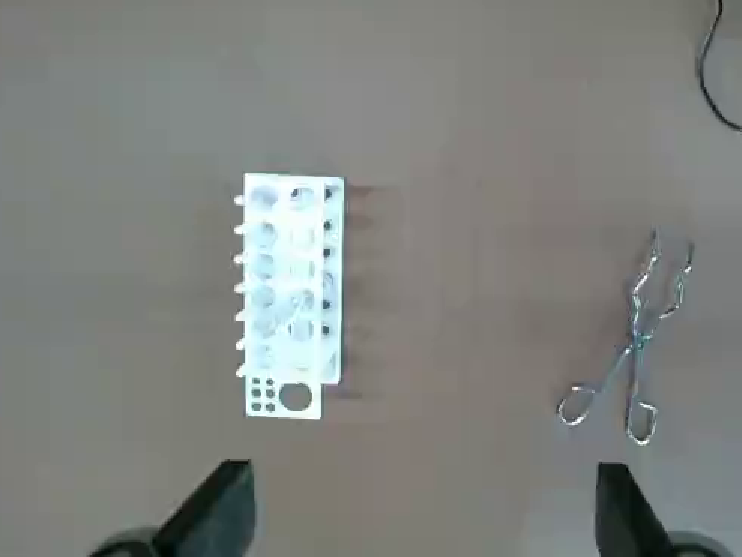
The estimated depth of the white test-tube rack from the camera is 20.5 inches.
The true length of the white test-tube rack, not its pixel size, is 8.7 inches.
